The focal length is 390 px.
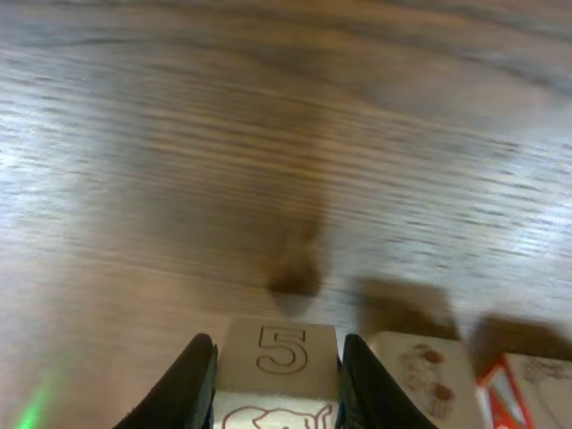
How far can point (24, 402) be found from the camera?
0.624ft

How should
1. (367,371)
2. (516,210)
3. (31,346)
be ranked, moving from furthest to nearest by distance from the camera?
1. (31,346)
2. (516,210)
3. (367,371)

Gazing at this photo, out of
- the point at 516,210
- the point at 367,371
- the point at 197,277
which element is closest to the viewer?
the point at 367,371

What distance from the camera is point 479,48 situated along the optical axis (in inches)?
2.84

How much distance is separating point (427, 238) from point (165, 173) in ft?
0.228

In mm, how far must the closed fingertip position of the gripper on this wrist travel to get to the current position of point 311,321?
36

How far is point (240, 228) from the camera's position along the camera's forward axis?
10.5 cm

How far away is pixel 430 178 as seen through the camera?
0.091m

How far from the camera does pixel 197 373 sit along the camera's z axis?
74mm

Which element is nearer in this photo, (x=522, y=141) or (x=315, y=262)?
(x=522, y=141)

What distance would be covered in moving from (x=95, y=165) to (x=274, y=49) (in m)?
0.053

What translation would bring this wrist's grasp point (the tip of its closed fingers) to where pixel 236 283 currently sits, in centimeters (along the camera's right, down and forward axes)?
(-1.2, -1.3, 2.4)

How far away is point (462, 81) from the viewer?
0.076 meters

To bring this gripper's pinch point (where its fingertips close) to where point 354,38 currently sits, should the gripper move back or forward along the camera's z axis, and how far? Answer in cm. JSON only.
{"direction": "back", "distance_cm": 2.2}

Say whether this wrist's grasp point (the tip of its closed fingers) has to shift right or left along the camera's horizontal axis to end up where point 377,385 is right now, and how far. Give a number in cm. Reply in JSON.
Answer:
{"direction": "right", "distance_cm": 1.9}

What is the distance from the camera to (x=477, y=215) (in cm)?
9.6

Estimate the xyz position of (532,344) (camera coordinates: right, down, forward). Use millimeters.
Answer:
(81, 43, 128)

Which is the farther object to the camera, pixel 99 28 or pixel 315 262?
pixel 315 262

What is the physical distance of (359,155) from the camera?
88 mm

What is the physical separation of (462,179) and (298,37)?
0.049 meters

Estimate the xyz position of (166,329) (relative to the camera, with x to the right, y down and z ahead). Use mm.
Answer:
(-43, 42, 139)

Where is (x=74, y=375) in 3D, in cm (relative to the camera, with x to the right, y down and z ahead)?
(-9.3, 7.1, 16.7)

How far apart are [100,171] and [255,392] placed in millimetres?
65

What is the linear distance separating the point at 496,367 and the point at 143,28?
0.146 metres

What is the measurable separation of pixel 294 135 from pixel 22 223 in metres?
0.085

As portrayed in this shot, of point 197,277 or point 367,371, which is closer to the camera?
point 367,371

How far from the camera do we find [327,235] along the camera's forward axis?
4.11 inches
